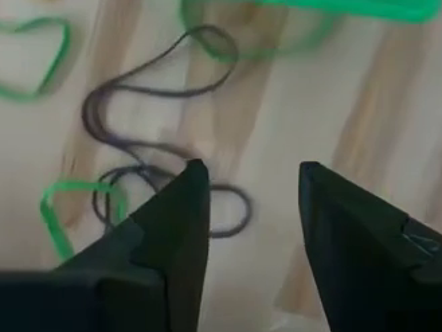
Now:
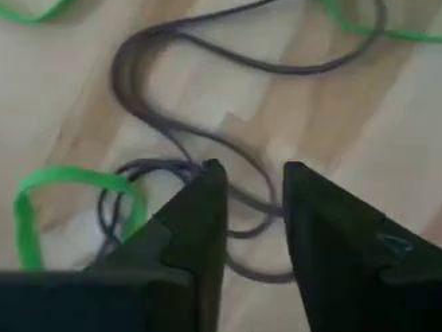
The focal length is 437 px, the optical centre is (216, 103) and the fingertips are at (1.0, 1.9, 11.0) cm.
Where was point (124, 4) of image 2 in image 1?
[80, 76]
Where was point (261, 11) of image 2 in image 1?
[163, 60]
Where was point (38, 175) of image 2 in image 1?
[52, 189]
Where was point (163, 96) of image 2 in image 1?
[118, 126]
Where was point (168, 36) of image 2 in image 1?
[112, 88]
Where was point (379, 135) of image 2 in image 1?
[267, 121]
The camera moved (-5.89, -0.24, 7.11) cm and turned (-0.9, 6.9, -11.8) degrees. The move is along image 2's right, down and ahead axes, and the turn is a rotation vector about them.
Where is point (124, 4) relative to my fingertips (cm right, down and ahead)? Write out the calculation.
Match in image 1: (80, 76)
Lens distortion: small
Corrected for the turn = (80, 76) rotated by (0.9, -6.9, 11.8) degrees = (30, 34)
Disparity in x = 30 - 124 = -94 px
Pixels from centre = 30 - 216 = -186 px
Depth = (focal length * move right - pixels from centre * move ahead) / disparity = (437 * (-5.89) - (-186) * 7.11) / (-94) = (-2573.93 - (-1322.46)) / (-94) = -1251.47 / (-94) = 13.3 cm
Right of the camera = (x - centre x) * depth / focal length = (124 - 216) * 13.3 / 437 = -2.8 cm
Down from the camera = (y - centre y) * depth / focal length = (4 - 103) * 13.3 / 437 = -3.0 cm
From the fingertips = (right, down, depth) - fingertips = (-2.8, -3.0, 13.3) - (1.0, 1.9, 11.0) = (-3.8, -4.9, 2.3) cm
Between the fingers? no
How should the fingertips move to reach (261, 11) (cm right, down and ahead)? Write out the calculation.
Match in image 1: (163, 60)
Lens distortion: small
Corrected for the turn = (163, 60) rotated by (0.9, -6.9, 11.8) degrees = (120, 36)
Disparity in x = 120 - 261 = -141 px
Pixels from centre = 120 - 216 = -96 px
Depth = (focal length * move right - pixels from centre * move ahead) / disparity = (437 * (-5.89) - (-96) * 7.11) / (-141) = (-2573.93 - (-682.56)) / (-141) = -1891.37 / (-141) = 13.4 cm
Right of the camera = (x - centre x) * depth / focal length = (261 - 216) * 13.4 / 437 = 1.4 cm
Down from the camera = (y - centre y) * depth / focal length = (11 - 103) * 13.4 / 437 = -2.8 cm
From the fingertips = (right, down, depth) - fingertips = (1.4, -2.8, 13.4) - (1.0, 1.9, 11.0) = (0.4, -4.7, 2.4) cm
Between the fingers? no
